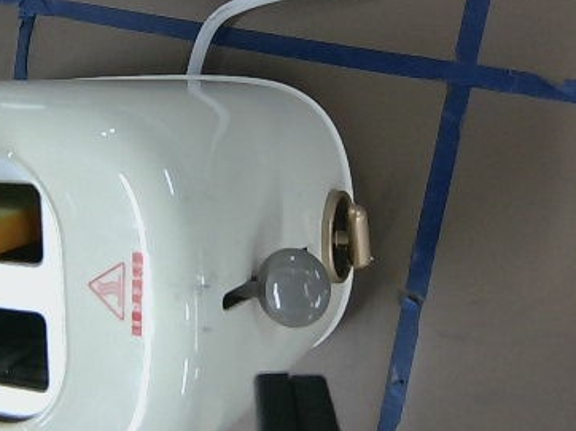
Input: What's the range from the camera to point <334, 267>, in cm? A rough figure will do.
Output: 30 cm
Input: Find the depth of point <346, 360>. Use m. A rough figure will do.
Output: 0.37 m
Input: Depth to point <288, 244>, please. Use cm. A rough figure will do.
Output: 26 cm
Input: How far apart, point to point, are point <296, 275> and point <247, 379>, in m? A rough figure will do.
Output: 0.04 m
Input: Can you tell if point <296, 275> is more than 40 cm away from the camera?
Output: no
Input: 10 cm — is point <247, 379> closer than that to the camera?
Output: no
